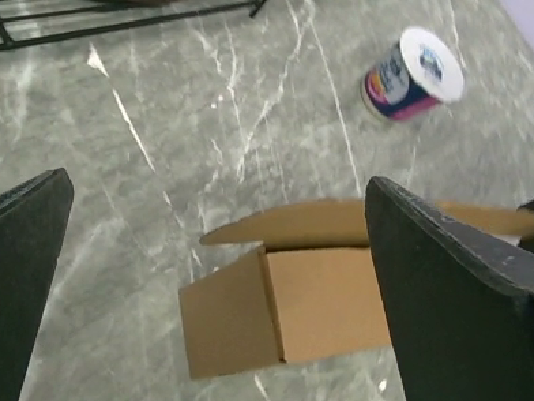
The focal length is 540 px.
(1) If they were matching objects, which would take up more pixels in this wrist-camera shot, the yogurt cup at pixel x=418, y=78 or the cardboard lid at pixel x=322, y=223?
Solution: The cardboard lid.
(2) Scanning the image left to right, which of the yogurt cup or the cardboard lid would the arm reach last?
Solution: The yogurt cup.
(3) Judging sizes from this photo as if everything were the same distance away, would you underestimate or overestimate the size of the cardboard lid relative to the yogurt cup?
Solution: Overestimate.
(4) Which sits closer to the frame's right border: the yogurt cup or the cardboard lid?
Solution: The yogurt cup.
